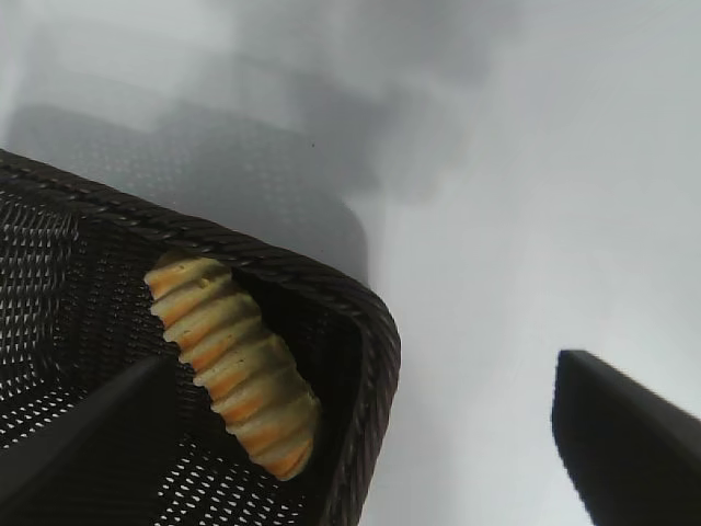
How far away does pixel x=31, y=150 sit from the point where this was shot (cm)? 42.1
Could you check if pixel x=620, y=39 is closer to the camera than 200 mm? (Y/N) N
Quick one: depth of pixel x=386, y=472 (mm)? 346
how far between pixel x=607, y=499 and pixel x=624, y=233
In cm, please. 25.3
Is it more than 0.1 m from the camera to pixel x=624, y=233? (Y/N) Y
